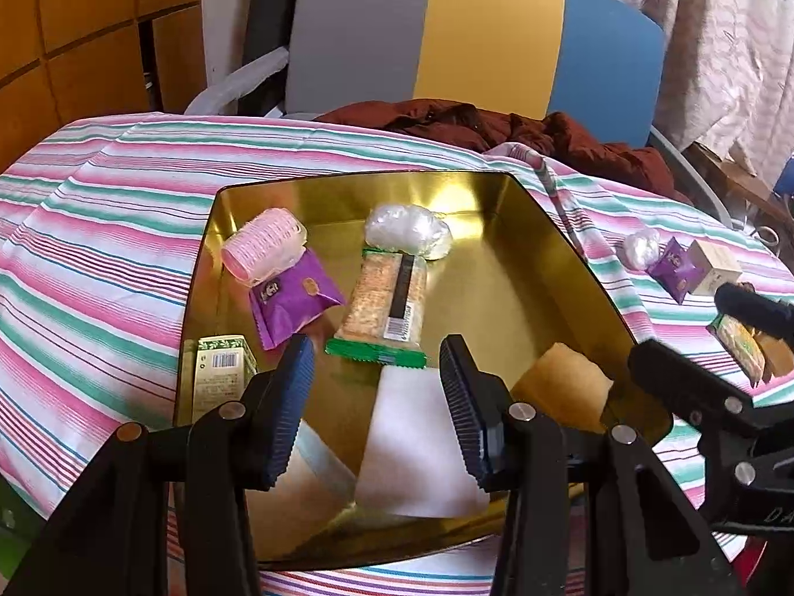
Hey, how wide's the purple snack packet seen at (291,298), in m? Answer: 0.038 meters.
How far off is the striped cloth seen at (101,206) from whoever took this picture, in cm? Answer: 33.6 centimeters.
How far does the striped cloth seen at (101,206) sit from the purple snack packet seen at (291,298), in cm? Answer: 30.9 centimeters.
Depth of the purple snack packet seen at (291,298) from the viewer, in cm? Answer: 22.7 centimeters.
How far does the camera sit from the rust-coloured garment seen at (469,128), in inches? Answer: 27.2 inches.
